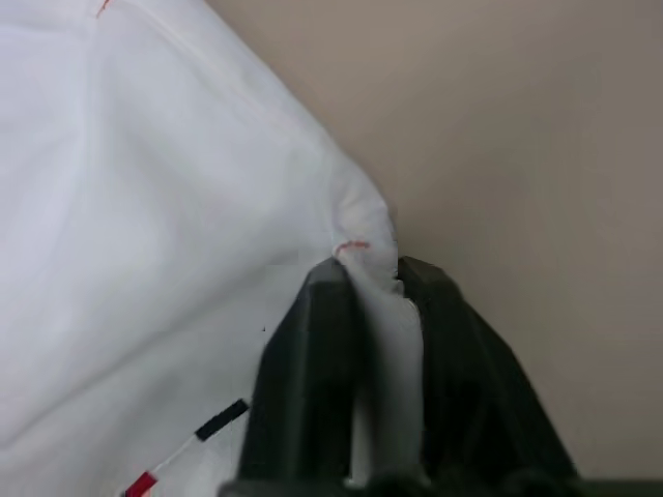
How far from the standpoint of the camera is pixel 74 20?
0.103 m

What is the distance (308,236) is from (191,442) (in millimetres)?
53

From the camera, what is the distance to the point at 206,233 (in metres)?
0.092

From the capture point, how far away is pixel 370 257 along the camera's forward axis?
0.087 metres

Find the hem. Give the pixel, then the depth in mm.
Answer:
(375, 300), 75 mm

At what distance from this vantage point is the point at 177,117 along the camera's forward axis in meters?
0.096

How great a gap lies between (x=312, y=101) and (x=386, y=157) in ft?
0.074

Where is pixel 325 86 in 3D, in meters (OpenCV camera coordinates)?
(-0.001, -0.040, 0.100)

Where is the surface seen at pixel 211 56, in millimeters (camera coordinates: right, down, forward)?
(-28, -46, 96)

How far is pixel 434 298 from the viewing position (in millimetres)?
72

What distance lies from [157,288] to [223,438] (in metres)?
0.037

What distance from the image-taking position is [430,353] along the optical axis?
66 mm

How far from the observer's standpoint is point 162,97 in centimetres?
9.6

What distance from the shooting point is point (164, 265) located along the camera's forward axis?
92 millimetres
